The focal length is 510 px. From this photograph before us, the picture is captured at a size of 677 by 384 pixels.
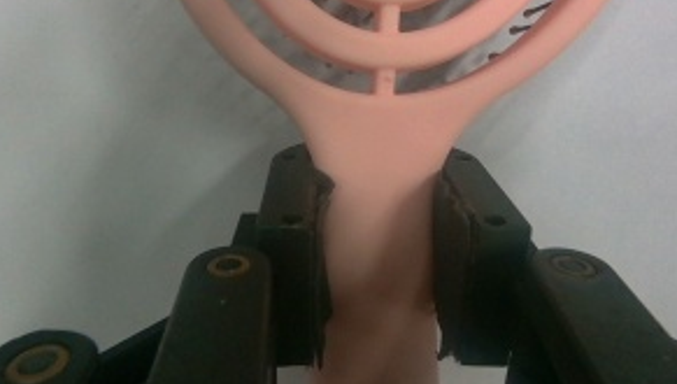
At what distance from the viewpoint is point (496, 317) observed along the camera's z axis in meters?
0.071

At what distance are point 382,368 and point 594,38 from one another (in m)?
0.077

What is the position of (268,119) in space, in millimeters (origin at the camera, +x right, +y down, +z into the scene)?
(-15, -15, 106)

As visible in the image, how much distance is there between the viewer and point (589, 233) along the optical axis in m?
0.108

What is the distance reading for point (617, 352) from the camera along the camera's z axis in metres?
0.054

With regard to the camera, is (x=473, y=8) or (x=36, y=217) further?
(x=36, y=217)

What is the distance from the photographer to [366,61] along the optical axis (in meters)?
0.069

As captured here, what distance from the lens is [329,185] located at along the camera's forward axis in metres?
0.076

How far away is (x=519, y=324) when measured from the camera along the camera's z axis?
0.227 ft

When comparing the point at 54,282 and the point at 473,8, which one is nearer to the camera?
the point at 473,8

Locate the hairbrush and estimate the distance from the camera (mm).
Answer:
(389, 124), 73 mm

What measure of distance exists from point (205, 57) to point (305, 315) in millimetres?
62

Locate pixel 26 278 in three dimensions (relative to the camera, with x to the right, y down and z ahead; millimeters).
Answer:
(-71, 20, 113)

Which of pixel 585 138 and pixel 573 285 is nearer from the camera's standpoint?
pixel 573 285

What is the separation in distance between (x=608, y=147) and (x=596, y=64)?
17 millimetres

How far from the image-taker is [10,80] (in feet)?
0.350

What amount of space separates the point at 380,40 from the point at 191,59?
0.052 meters

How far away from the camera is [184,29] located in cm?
10.4
